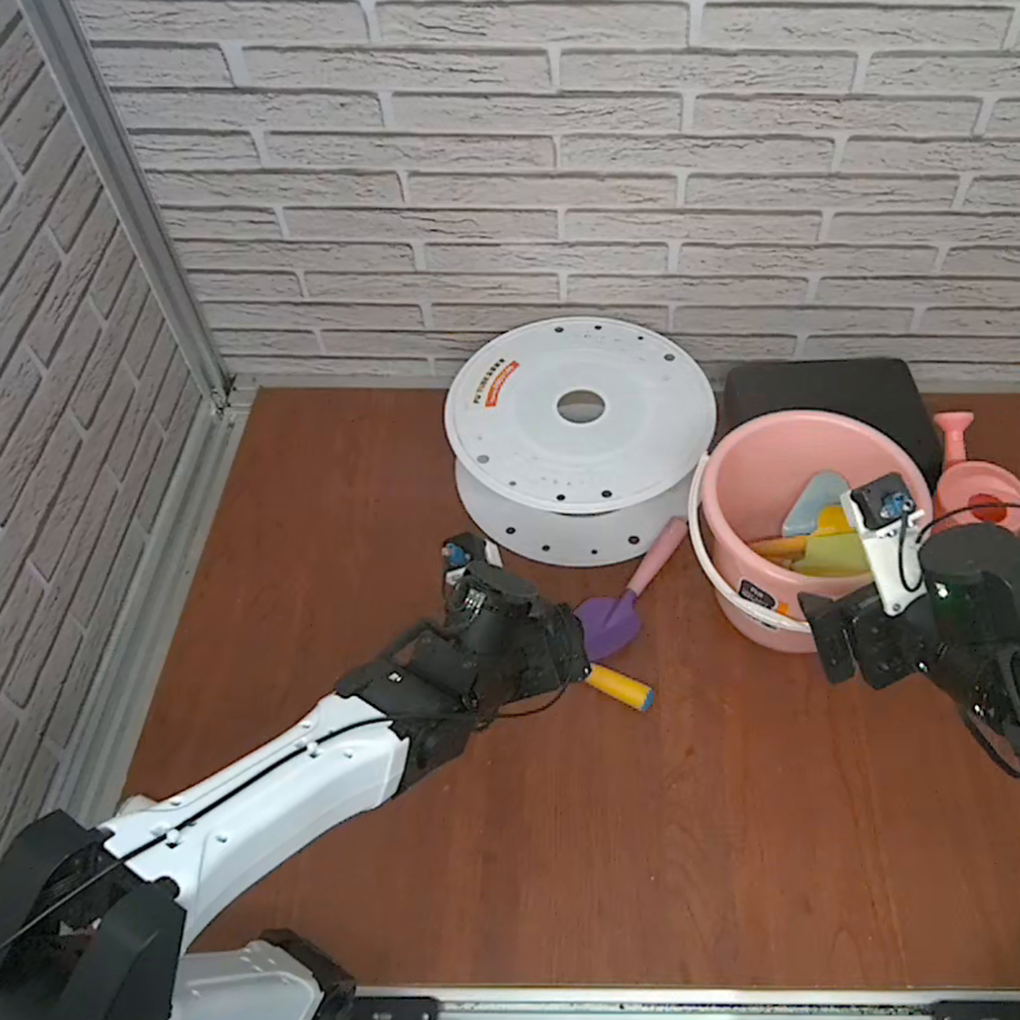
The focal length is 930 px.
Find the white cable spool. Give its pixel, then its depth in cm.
(572, 443), 104.6 cm
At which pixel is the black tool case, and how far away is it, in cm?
(892, 378), 117.7 cm
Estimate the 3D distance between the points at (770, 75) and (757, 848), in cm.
75.1
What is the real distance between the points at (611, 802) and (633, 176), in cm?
66.0
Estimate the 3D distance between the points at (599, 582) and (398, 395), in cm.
40.3
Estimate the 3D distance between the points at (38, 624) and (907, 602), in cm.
79.5
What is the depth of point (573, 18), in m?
0.895
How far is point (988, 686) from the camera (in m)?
0.557
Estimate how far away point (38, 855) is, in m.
0.436
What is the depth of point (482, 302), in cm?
116.7
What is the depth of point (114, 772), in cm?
92.4
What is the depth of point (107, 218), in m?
1.015
